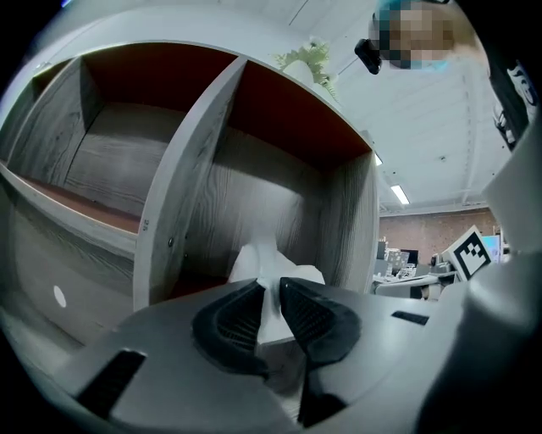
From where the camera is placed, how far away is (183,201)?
0.333ft

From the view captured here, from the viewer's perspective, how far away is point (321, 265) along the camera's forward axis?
24.3 centimetres

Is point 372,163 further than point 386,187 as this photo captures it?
No

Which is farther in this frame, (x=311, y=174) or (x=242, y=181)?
(x=311, y=174)

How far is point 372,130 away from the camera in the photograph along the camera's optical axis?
143.4 cm

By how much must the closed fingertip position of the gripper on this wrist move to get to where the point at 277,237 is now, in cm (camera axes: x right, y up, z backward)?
(0.3, 1.6, -12.4)

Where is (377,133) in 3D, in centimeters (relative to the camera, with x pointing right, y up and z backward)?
(165.3, 131.3, -143.6)

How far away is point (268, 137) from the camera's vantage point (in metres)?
0.22

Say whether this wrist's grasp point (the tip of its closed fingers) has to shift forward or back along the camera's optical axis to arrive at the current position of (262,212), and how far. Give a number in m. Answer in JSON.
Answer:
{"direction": "forward", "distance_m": 0.114}

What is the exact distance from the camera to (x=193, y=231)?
0.17m

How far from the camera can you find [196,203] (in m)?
0.18

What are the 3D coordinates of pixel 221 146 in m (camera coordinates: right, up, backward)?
(-0.087, 0.124, -0.198)

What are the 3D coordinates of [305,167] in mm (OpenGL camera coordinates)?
(76, 113, -271)

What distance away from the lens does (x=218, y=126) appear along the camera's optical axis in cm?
13.5

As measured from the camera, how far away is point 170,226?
3.22 inches

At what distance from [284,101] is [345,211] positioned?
20.8cm

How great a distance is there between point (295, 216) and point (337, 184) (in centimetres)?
11.4

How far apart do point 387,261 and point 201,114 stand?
2363 mm

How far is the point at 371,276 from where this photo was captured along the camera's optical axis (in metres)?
0.16

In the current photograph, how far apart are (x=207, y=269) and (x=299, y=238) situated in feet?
0.58

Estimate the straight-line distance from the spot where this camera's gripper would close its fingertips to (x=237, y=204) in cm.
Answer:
13.8

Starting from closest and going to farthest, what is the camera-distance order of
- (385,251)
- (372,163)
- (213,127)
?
(213,127), (372,163), (385,251)

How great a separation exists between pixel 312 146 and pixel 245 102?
0.14 m

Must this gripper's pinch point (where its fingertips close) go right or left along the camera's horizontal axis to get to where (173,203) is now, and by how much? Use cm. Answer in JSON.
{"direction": "left", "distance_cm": 7.6}

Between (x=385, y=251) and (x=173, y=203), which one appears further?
(x=385, y=251)

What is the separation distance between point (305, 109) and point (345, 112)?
2007 millimetres

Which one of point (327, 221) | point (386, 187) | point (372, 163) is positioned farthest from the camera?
point (386, 187)
